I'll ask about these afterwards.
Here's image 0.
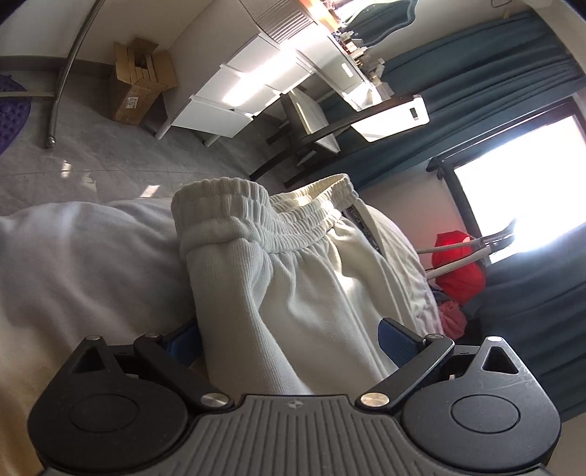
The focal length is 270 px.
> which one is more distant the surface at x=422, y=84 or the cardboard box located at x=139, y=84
surface at x=422, y=84
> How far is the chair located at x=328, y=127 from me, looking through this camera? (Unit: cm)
114.3
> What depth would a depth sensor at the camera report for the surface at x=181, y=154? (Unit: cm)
106.5
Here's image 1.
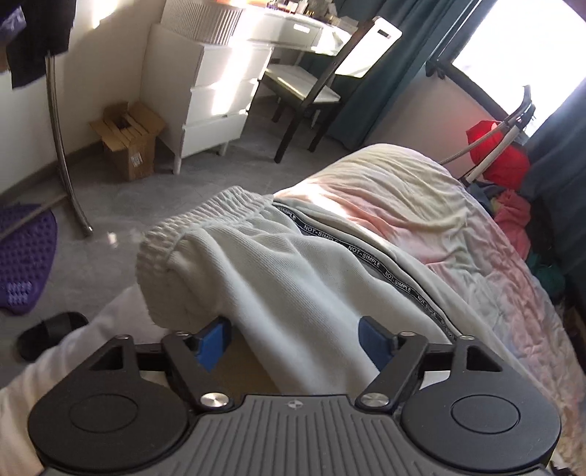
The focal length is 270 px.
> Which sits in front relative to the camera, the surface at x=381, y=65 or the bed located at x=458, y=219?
bed located at x=458, y=219
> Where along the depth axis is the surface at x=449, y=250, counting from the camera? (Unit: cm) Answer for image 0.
134.0
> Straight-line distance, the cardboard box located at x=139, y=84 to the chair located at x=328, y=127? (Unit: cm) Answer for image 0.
82.9
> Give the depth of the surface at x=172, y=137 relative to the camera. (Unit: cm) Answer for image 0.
104.8
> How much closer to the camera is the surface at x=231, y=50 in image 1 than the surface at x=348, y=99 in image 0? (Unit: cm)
47.5
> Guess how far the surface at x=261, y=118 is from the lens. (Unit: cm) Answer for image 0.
169.2
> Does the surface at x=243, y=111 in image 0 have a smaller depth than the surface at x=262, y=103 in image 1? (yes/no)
yes
